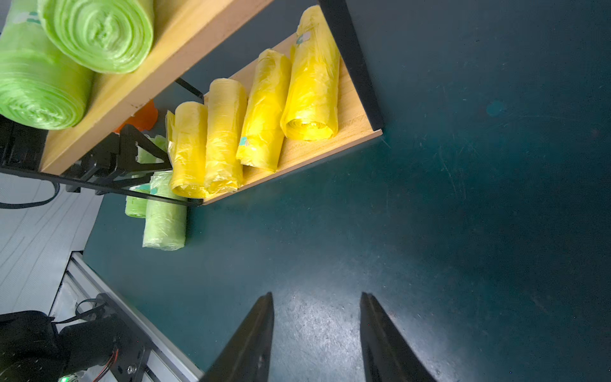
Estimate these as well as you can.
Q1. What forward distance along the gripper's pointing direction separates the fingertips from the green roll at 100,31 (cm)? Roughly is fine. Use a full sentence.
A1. The forward offset of the green roll at 100,31 from the gripper's fingertips along the approach axis is 8 cm.

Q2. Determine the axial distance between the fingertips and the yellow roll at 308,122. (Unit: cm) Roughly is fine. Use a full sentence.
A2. The forward distance from the fingertips along the tool axis to the yellow roll at 308,122 is 18 cm.

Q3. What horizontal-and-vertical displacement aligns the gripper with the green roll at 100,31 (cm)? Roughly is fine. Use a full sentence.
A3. Lining the jaws up with the green roll at 100,31 requires a translation of 11 cm left and 11 cm up.

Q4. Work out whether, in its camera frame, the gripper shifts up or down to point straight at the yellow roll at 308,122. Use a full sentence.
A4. Aiming the end effector at the yellow roll at 308,122 requires, in the camera image, a move up.

